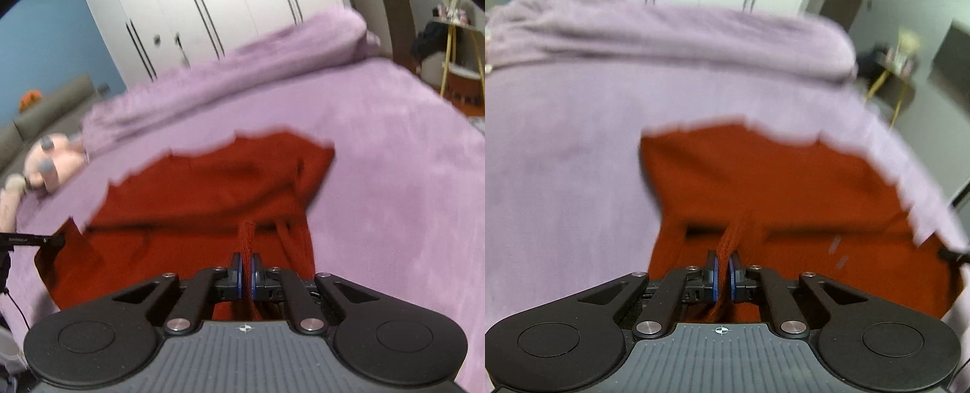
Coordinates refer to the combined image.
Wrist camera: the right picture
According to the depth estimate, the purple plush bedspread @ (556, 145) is 276 mm from the camera.
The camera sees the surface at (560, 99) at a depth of 350 mm.
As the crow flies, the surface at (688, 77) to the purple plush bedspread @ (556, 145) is 346 mm.
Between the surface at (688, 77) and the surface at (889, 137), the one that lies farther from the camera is the surface at (889, 137).
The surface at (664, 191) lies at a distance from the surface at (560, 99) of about 312 mm.
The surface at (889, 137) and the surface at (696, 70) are 605 mm apart.
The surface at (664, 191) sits 259 mm from the camera.
